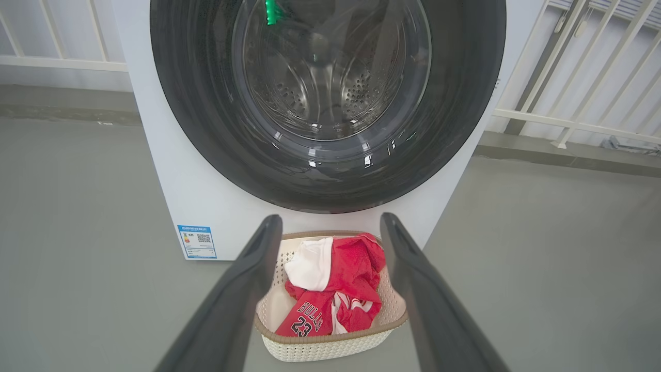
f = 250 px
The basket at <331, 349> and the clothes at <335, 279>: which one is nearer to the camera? It looks like the basket is nearer.
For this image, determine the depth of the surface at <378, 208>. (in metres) 0.542 m, roughly.
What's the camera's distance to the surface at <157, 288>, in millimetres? Estimated at 527 mm.
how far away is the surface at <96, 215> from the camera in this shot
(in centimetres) Close to 63.2 cm.
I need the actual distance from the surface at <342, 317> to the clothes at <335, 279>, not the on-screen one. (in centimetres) 7.4 cm
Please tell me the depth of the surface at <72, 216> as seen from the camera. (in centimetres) 61.3 cm, roughly.
